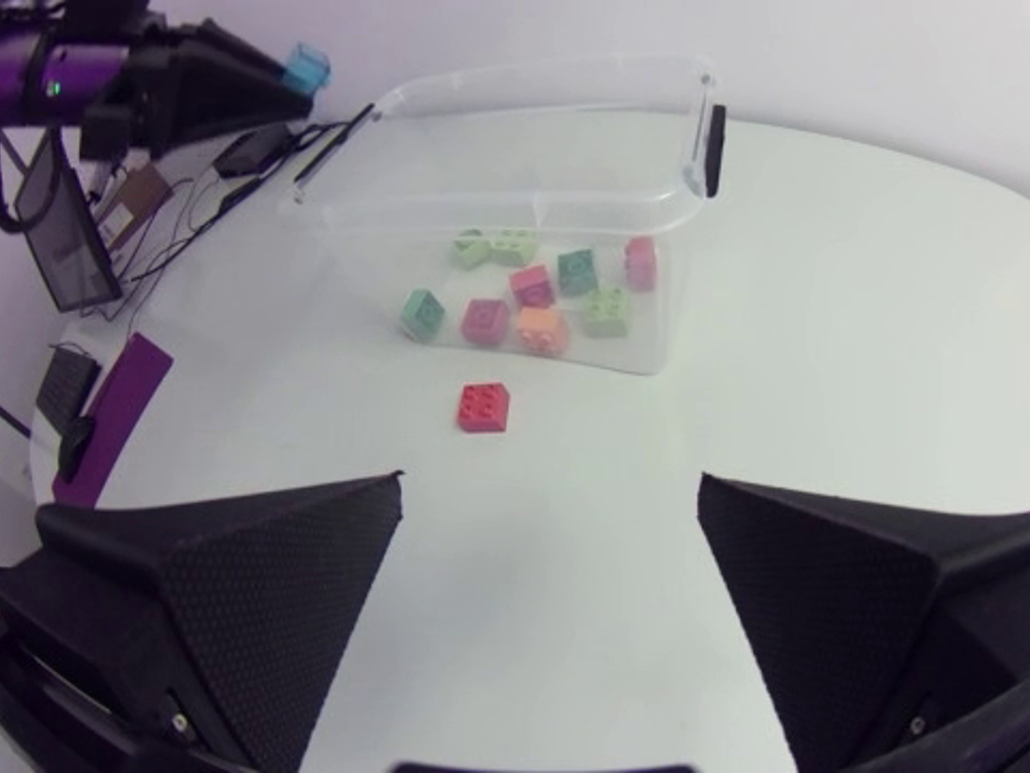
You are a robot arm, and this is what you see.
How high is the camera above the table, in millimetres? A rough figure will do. 304
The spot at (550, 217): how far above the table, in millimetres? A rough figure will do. 169
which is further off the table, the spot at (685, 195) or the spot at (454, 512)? spot at (685, 195)
